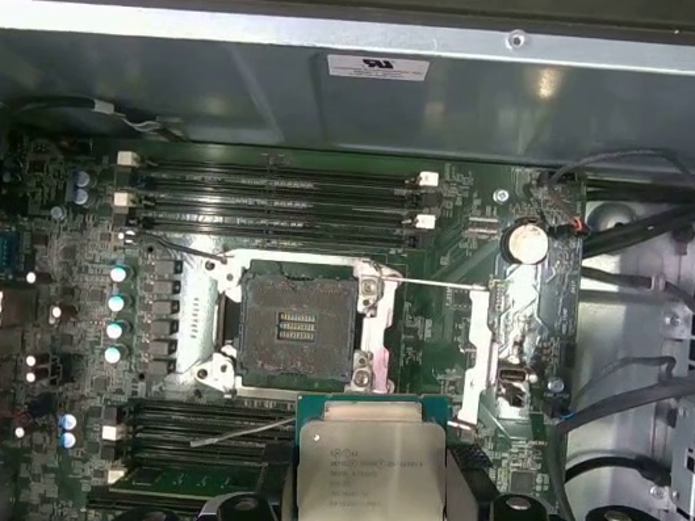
Prompt: the green motherboard at column 478, row 198 vs the spot at column 665, row 133, which is further away
Response: Comparing the green motherboard at column 478, row 198 with the spot at column 665, row 133, the object at greater depth is the green motherboard at column 478, row 198.

Prompt: How far off is the spot at column 304, row 135 from whoever took this picture? (Unit: cm)
Response: The spot at column 304, row 135 sits 24.6 centimetres from the camera.

Prompt: What's the as-the-crow-flies distance from the green motherboard at column 478, row 198 to the spot at column 304, row 135? (Unit: cm)
Response: The green motherboard at column 478, row 198 and the spot at column 304, row 135 are 9.7 centimetres apart.

Prompt: What's the straight distance from the spot at column 76, row 306 over to the spot at column 665, row 133? (Unit: cm)
Response: The vector from the spot at column 76, row 306 to the spot at column 665, row 133 has a length of 28.3 centimetres.

Prompt: depth from camera for the spot at column 371, row 185
(Unit: cm)
Response: The distance from the camera to the spot at column 371, row 185 is 27.0 centimetres.

